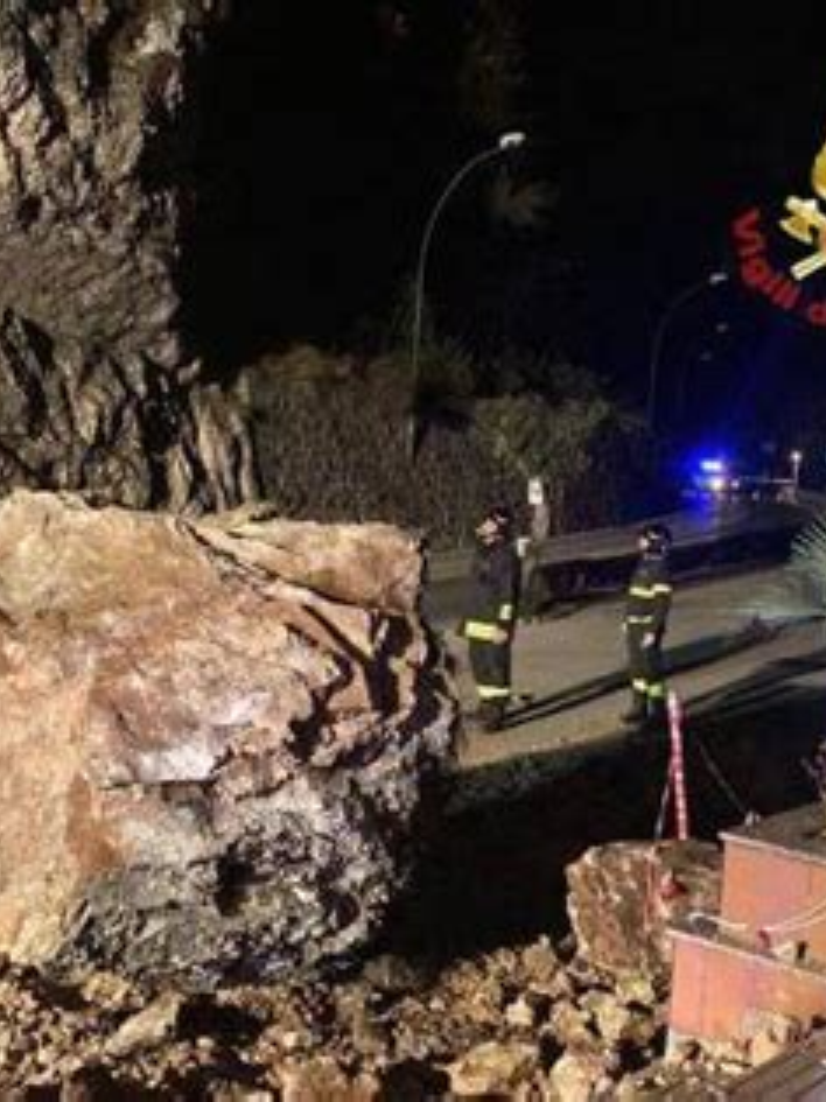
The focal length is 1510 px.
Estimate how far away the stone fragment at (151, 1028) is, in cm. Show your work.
Edges: (110, 1053), (186, 998)
Actual size ≈ 40.4 cm
Apparent size = √((186 - 110)² + (1053 - 998)²) = 94 px
Distance from the camera = focal length × actual size / apparent size = 1510 × 40.4 / 94 = 649.0 cm
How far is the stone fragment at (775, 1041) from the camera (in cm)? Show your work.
Edges: (748, 1065), (806, 1019)
Actual size ≈ 26.4 cm
Apparent size = √((806 - 748)² + (1065 - 1019)²) = 74 px
Distance from the camera = focal length × actual size / apparent size = 1510 × 26.4 / 74 = 538.7 cm
